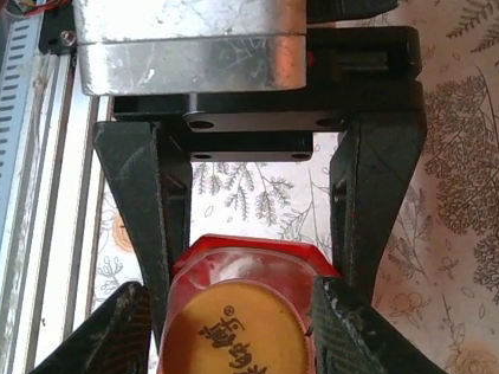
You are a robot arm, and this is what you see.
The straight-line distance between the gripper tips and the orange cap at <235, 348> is 0.9 cm.
